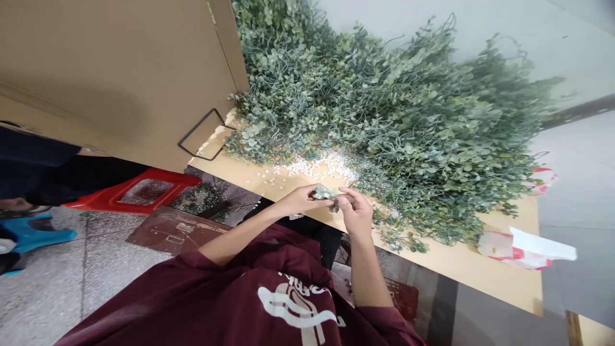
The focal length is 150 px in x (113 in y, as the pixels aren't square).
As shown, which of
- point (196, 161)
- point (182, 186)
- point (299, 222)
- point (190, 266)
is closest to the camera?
point (190, 266)

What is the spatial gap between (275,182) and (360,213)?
23.3 cm

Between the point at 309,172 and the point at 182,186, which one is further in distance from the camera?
the point at 182,186

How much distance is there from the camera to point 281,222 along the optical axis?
21.49 inches

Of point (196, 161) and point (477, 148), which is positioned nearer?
point (477, 148)

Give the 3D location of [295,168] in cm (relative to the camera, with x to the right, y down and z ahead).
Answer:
(-1.6, -1.9, 44.2)

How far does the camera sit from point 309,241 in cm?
48.4

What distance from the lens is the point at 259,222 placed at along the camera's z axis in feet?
1.043

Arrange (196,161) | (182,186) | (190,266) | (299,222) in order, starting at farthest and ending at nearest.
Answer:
(182,186) → (299,222) → (196,161) → (190,266)

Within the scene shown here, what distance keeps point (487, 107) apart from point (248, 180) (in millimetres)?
526

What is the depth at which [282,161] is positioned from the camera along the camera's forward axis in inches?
17.05

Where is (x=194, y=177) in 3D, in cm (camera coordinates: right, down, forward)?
(-76.1, 4.0, 108.8)

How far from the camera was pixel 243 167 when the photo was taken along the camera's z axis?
1.387 ft

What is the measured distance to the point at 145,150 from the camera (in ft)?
0.988

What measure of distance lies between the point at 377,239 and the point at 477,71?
23.07 inches

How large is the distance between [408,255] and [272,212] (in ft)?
1.382

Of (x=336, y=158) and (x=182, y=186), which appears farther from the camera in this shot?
(x=182, y=186)

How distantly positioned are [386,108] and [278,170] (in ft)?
1.207

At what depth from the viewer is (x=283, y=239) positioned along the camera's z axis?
18.60 inches

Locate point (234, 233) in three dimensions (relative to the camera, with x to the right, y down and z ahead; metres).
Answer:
(-0.135, 0.162, 0.310)

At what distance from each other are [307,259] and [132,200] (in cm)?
136.4

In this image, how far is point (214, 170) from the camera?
0.411 metres

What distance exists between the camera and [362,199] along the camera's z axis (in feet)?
1.040
